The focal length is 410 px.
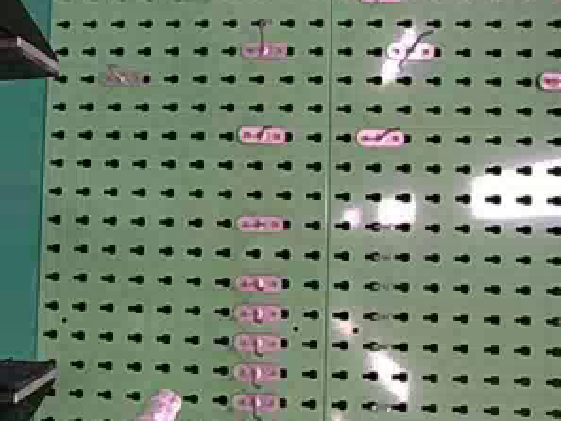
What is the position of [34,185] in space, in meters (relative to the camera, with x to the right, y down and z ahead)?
(-0.417, -0.042, 0.659)

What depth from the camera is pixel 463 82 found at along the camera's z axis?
2.393ft

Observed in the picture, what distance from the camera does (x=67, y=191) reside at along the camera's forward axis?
68.3 cm

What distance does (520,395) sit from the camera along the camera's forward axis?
69.3 centimetres

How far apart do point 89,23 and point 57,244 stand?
40.0cm

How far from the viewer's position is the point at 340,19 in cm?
71.4

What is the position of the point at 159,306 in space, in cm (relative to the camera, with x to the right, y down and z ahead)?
(-20.7, 16.4, 67.8)

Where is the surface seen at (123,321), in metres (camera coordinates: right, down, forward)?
(-0.270, 0.192, 0.676)

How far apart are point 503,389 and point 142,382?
1.976 ft

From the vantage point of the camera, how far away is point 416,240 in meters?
0.700

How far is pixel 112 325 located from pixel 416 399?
1.728 ft

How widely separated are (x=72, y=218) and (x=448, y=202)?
643mm

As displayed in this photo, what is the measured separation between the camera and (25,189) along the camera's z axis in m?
0.633

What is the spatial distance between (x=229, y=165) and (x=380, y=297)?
0.343 meters

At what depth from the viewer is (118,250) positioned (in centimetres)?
68.1

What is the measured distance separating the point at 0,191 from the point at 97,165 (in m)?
0.158

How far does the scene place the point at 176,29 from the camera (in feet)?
2.309

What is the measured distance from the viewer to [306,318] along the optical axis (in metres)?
0.688
